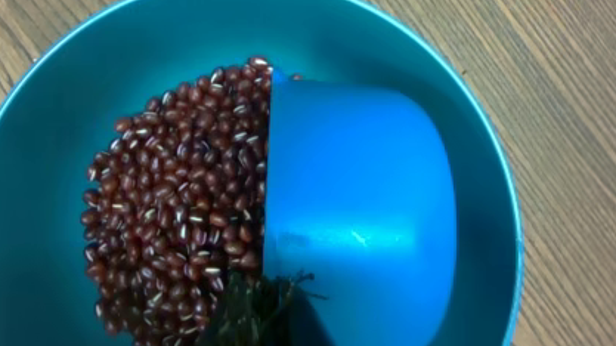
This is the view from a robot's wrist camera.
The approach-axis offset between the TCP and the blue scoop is 2.3 centimeters.
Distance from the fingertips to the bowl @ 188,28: 10.5 centimeters.
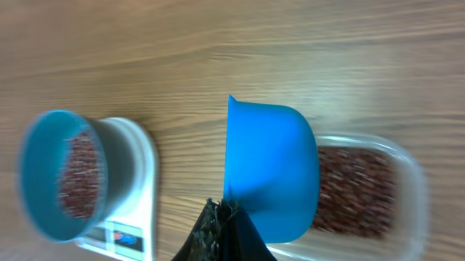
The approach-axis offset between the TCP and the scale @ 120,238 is 18.7 centimeters.
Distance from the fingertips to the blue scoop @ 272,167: 2.8 centimeters.
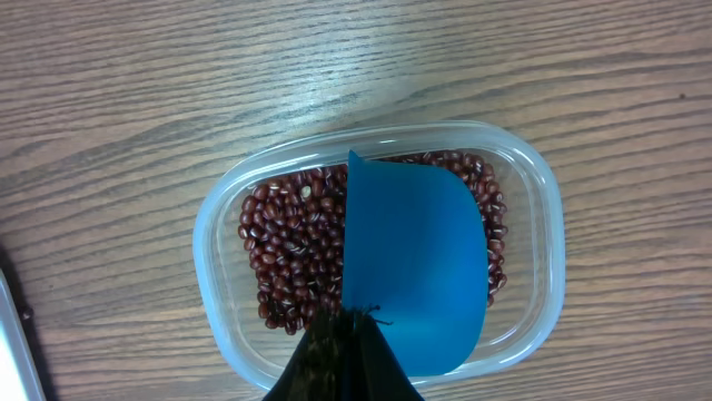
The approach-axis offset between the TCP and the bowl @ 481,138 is 7.2 centimeters.
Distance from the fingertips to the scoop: 3.3 centimeters.
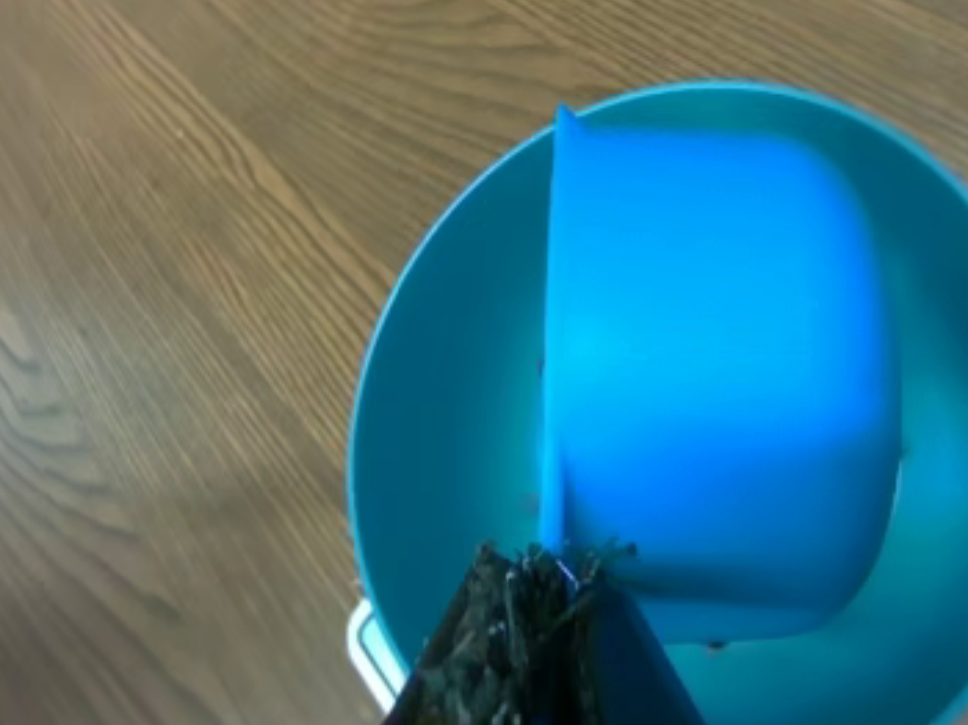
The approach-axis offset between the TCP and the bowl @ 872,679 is 7.4 centimeters.
